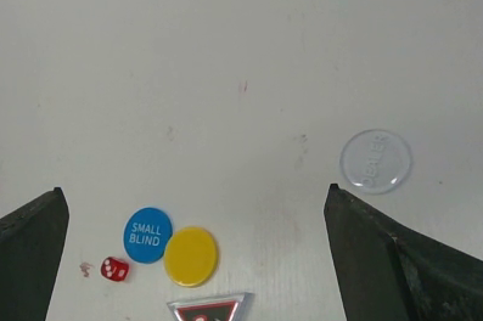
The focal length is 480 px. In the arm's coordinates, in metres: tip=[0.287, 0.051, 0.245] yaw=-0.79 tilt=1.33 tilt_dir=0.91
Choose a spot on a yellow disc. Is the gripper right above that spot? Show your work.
Yellow disc: at (191, 255)
Going straight down, the gripper lands at: (359, 284)
Error right in the picture ~ -0.134 m
Error up in the picture ~ 0.032 m
Picture right, in the arm's axes = (cos(yaw), sin(yaw)) = (cos(-0.79), sin(-0.79)) = (0.704, -0.710)
Picture up, in the arm's axes = (-sin(yaw), cos(yaw)) = (0.710, 0.704)
Move = error right * picture right + error up * picture up = -0.134 * (0.704, -0.710) + 0.032 * (0.710, 0.704) = (-0.072, 0.118) m
Target = tip + move = (0.287, 0.051) + (-0.072, 0.118) = (0.215, 0.169) m
Length of the move = sqrt((-0.072)**2 + 0.118**2) = 0.138 m
Lined up (within 0.02 m)? 0.138 >= 0.02, so no
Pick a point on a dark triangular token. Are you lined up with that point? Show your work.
Dark triangular token: at (207, 320)
Going straight down, the gripper lands at: (359, 284)
Error right in the picture ~ -0.118 m
Error up in the picture ~ -0.020 m
Picture right, in the arm's axes = (cos(yaw), sin(yaw)) = (cos(-0.79), sin(-0.79)) = (0.704, -0.710)
Picture up, in the arm's axes = (-sin(yaw), cos(yaw)) = (0.710, 0.704)
Move = error right * picture right + error up * picture up = -0.118 * (0.704, -0.710) + (-0.020) * (0.710, 0.704) = (-0.097, 0.070) m
Target = tip + move = (0.287, 0.051) + (-0.097, 0.070) = (0.190, 0.121) m
Length of the move = sqrt((-0.097)**2 + 0.070**2) = 0.120 m
Lined up (within 0.02 m)? 0.120 >= 0.02, so no
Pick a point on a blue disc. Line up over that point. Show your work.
Blue disc: at (147, 229)
Going straight down, the gripper lands at: (359, 284)
Error right in the picture ~ -0.180 m
Error up in the picture ~ 0.060 m
Picture right, in the arm's axes = (cos(yaw), sin(yaw)) = (cos(-0.79), sin(-0.79)) = (0.704, -0.710)
Picture up, in the arm's axes = (-sin(yaw), cos(yaw)) = (0.710, 0.704)
Move = error right * picture right + error up * picture up = -0.180 * (0.704, -0.710) + 0.060 * (0.710, 0.704) = (-0.084, 0.170) m
Target = tip + move = (0.287, 0.051) + (-0.084, 0.170) = (0.203, 0.221) m
Length of the move = sqrt((-0.084)**2 + 0.170**2) = 0.190 m
Lined up already (within 0.02 m)? 0.190 >= 0.02, so no
